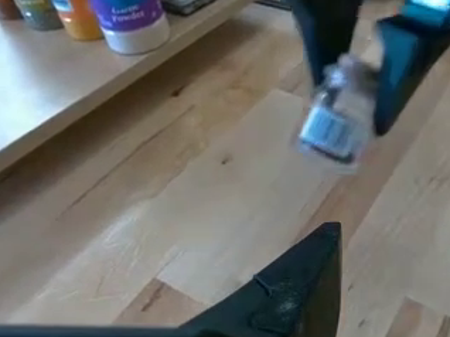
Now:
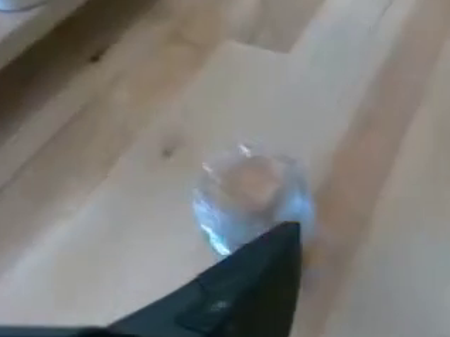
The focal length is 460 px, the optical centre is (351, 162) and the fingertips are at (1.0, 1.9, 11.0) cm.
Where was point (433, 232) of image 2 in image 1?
[407, 230]
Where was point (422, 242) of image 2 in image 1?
[398, 235]
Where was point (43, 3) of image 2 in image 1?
[150, 51]
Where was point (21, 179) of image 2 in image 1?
[116, 172]
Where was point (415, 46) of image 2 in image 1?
[413, 104]
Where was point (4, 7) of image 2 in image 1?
[124, 52]
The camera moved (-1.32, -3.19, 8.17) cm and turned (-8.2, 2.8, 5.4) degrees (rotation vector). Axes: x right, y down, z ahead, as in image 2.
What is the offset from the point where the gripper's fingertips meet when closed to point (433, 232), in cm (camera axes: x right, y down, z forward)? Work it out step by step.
In image 1: (407, 230)
Lens distortion: small
Without the rotation = (407, 230) rotated by (8.2, -2.8, -5.4) degrees = (387, 159)
Parallax in y = 159 − 232 = -73 px
Pixels from centre = 159 − 162 = -3 px
Depth = (focal length × move down − pixels from centre × move ahead) / parallax = (460 × (-3.19) − (-3) × 8.17) / (-73) = (-1467.4 − (-24.51)) / (-73) = -1442.89 / (-73) = 19.8 cm
Right of the camera = (x − centre x) × depth / focal length = (433 − 351) × 19.8 / 460 = 3.5 cm
Down from the camera = (y − centre y) × depth / focal length = (232 − 162) × 19.8 / 460 = 3.0 cm
From the fingertips = (right, down, depth) − fingertips = (3.5, 3.0, 19.8) − (1.0, 1.9, 11.0) = (2.5, 1.1, 8.8) cm
If I closed now, would that point be between the fingertips? no
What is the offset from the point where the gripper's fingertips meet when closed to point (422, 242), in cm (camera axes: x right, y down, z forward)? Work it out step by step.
In image 1: (398, 235)
Lens distortion: small
Without the rotation = (398, 235) rotated by (8.2, -2.8, -5.4) degrees = (378, 165)
Parallax in y = 165 − 242 = -77 px
Pixels from centre = 165 − 162 = 3 px
Depth = (focal length × move down − pixels from centre × move ahead) / parallax = (460 × (-3.19) − 3 × 8.17) / (-77) = (-1467.4 − 24.51) / (-77) = -1491.91 / (-77) = 19.4 cm
Right of the camera = (x − centre x) × depth / focal length = (422 − 351) × 19.4 / 460 = 3.0 cm
Down from the camera = (y − centre y) × depth / focal length = (242 − 162) × 19.4 / 460 = 3.4 cm
From the fingertips = (right, down, depth) − fingertips = (3.0, 3.4, 19.4) − (1.0, 1.9, 11.0) = (2.0, 1.5, 8.4) cm
If I closed now, would that point be between the fingertips? no
